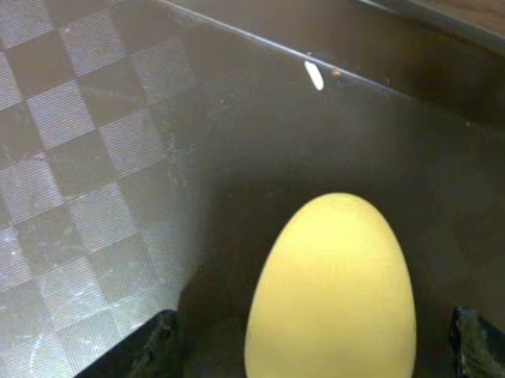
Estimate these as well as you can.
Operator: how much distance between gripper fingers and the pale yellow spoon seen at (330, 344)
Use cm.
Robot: Distance is 1.1cm.
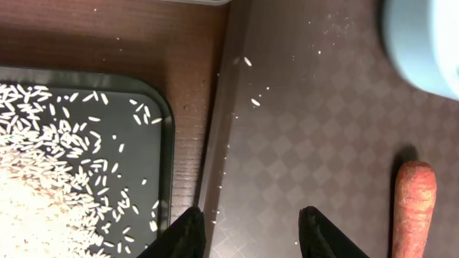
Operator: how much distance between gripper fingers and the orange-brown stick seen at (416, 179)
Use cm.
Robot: Distance is 16.5cm.
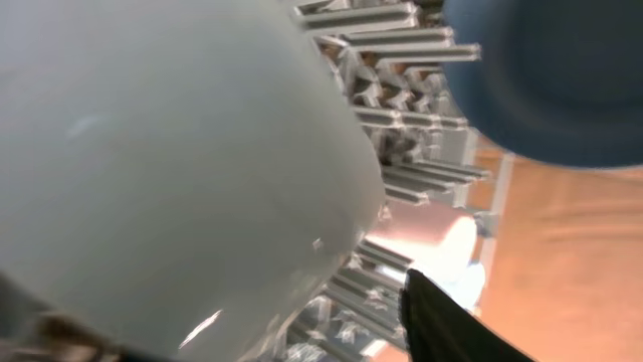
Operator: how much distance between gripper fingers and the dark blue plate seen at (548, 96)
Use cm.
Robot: Distance is 25.2cm.
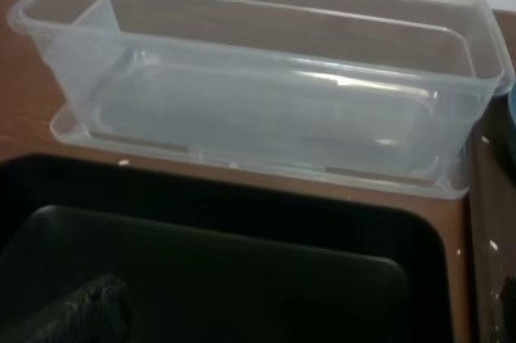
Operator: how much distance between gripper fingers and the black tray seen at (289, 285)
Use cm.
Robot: Distance is 16.3cm.
